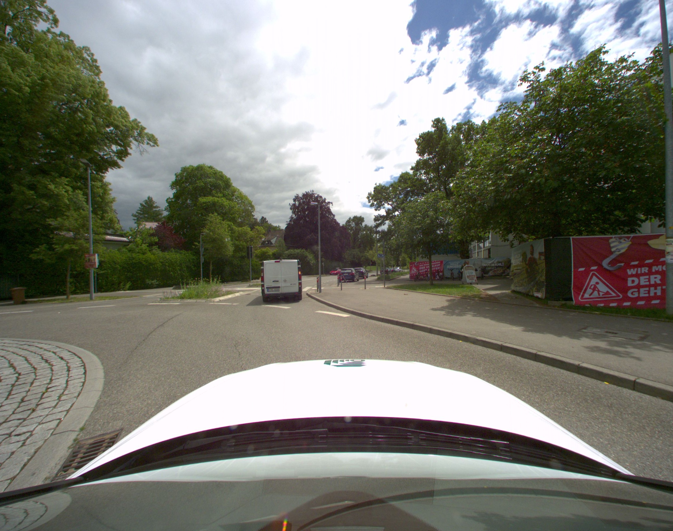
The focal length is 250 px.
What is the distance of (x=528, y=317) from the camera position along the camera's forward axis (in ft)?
19.6

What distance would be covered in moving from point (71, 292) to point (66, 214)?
5927 mm

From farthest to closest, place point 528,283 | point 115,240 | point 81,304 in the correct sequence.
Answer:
point 115,240
point 81,304
point 528,283

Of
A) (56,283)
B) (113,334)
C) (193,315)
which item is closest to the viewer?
(113,334)

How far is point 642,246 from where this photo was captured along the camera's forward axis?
6603 mm

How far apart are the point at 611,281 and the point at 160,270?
102 feet

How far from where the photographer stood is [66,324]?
787cm

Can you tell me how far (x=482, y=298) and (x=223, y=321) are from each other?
8.82 meters

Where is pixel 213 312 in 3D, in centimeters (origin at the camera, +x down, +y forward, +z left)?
(172, 910, 461)

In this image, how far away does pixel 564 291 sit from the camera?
741 cm

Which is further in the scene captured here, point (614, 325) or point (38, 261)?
point (38, 261)

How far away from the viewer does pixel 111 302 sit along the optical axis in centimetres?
1430

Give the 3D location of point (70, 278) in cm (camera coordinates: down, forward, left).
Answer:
(104, 1903, 2044)

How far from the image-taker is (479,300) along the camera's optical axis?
8784mm

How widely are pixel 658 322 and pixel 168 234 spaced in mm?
34353

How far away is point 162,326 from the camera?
22.8 ft

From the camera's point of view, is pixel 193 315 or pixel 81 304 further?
pixel 81 304

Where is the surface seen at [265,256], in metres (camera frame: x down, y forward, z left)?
(-1.60, 55.53, 16.65)

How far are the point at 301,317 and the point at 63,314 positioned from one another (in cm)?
991

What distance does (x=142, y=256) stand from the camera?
23.9 m

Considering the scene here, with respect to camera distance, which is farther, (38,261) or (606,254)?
(38,261)

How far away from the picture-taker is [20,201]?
16.0 metres

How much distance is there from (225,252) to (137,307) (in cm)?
1664
